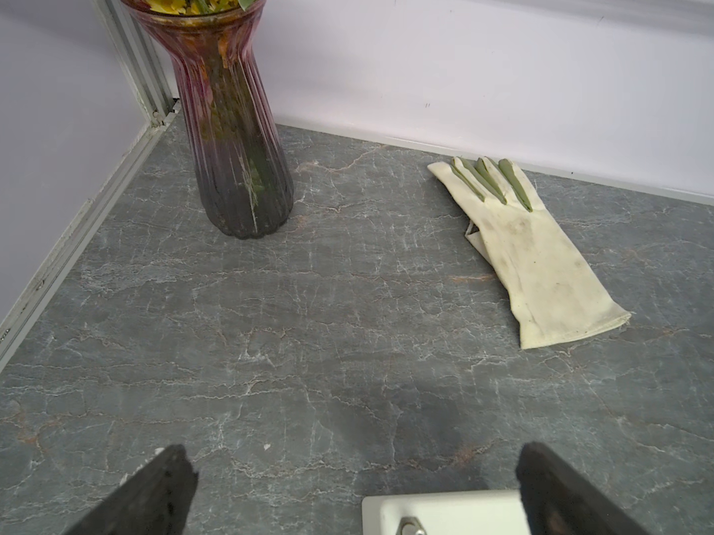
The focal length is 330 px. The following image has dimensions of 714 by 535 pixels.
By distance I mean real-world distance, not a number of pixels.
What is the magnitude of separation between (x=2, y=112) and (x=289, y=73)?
311 millimetres

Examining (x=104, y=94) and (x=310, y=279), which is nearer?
(x=310, y=279)

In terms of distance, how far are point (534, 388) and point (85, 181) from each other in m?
0.554

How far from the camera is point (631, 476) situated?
0.966ft

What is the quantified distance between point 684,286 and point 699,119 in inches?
7.82

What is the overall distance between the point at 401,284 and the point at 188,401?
0.767ft

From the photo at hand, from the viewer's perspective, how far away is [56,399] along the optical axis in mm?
282

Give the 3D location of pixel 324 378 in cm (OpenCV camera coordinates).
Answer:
(-3.1, 9.8, 31.1)

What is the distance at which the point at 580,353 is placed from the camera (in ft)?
1.144

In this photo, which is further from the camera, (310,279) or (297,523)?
(310,279)

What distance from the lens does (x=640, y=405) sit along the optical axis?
1.074 feet

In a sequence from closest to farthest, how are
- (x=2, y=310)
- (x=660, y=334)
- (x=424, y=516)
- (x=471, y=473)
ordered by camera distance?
(x=424, y=516) < (x=471, y=473) < (x=2, y=310) < (x=660, y=334)

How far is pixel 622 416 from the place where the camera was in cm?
32.0

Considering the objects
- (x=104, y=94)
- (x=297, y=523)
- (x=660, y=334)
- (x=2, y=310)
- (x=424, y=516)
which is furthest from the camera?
(x=104, y=94)

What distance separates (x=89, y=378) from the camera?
0.293m

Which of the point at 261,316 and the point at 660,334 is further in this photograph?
the point at 660,334

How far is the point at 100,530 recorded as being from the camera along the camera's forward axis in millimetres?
62

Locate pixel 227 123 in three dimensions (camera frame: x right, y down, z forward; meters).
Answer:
(-0.112, -0.116, 0.288)

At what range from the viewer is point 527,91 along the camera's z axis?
1.439 ft

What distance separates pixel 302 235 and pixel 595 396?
0.337 m

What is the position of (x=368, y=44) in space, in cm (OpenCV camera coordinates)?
(1.4, -26.2, 42.9)

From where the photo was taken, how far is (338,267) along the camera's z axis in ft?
1.232

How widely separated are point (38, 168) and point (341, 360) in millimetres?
378
